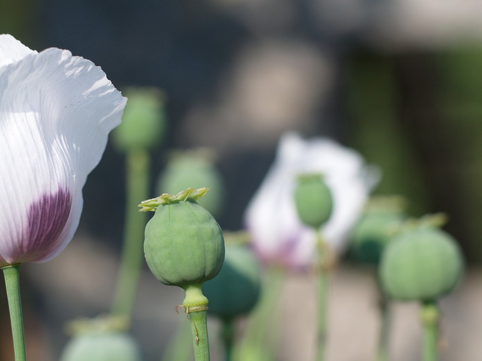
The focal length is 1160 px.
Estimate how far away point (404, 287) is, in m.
0.556
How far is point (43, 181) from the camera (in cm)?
47.4
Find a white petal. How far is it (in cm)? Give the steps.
Position in the image: (37, 146)
Edges: (11, 260), (56, 49)
Size in the image = √((56 − 11)² + (260 − 49)²) = 216 px
Real size ≈ 8.8 cm
Depth = focal length × real size / size in the image = 1160 × 8.8 / 216 = 47.3 cm
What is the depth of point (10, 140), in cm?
47.1
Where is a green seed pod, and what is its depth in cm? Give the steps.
Position in the image: (182, 240)
Edges: (171, 195), (185, 304)
Size in the image = √((185 − 171)² + (304 − 195)²) = 110 px
Real size ≈ 4.1 cm
Depth = focal length × real size / size in the image = 1160 × 4.1 / 110 = 43.2 cm
